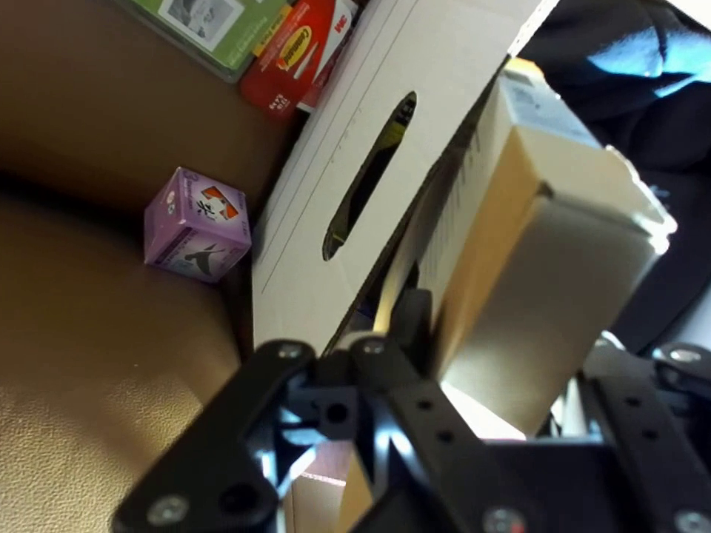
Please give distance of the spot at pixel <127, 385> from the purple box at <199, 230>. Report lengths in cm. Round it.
Roughly 14 centimeters.

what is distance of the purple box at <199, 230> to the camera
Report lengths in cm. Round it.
Roughly 41 centimeters.

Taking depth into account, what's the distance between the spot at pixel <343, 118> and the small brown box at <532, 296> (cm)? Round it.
Roughly 29 centimeters.

